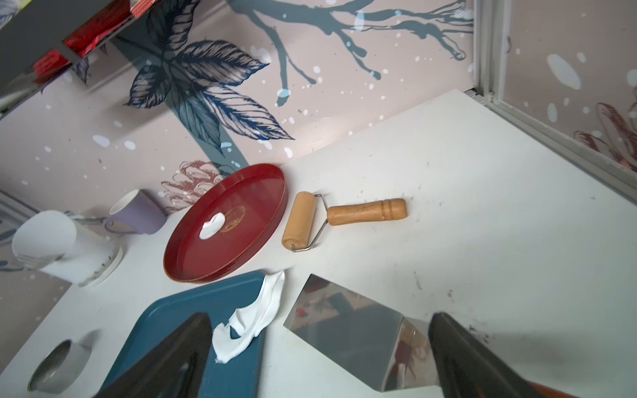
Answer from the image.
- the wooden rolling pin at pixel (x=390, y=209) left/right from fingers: Right: 9.6 cm.
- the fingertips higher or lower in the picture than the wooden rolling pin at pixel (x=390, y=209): Lower.
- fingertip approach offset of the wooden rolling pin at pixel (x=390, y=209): 20.8 cm.
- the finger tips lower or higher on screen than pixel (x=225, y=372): Higher.
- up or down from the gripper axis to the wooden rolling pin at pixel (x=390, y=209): Down.
